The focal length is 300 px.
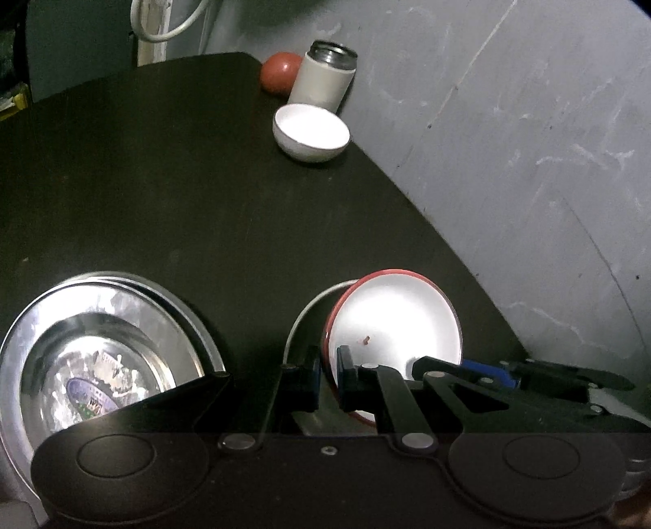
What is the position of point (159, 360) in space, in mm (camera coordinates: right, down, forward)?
(-108, 51, 166)

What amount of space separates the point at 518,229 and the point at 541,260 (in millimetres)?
42

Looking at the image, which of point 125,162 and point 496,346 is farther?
point 496,346

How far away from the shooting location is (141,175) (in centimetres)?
24.0

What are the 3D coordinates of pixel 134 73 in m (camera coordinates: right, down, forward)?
(-0.302, -0.315, 0.313)

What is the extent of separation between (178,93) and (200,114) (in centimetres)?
6.9

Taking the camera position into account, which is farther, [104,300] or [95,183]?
[95,183]

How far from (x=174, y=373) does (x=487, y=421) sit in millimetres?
171

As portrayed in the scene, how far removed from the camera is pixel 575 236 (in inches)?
8.92

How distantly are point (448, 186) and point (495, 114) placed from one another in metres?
0.10

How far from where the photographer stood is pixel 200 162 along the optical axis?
27.3 centimetres

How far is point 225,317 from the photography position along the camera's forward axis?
0.696 feet

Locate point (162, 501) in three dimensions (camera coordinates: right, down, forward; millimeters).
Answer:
(-29, 39, 36)

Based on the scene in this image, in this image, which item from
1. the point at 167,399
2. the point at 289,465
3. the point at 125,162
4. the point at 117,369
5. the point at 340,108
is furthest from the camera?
the point at 340,108

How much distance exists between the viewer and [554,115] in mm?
191

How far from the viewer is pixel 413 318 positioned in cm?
18.4

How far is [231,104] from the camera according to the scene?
33.6 centimetres

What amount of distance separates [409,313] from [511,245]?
18.8 cm

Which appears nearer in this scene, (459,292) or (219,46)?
(459,292)

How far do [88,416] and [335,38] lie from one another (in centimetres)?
47.6

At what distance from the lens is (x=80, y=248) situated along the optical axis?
0.19 m

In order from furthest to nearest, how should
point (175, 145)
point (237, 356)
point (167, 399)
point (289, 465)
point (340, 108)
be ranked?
point (340, 108)
point (175, 145)
point (237, 356)
point (167, 399)
point (289, 465)

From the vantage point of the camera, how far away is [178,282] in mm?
211
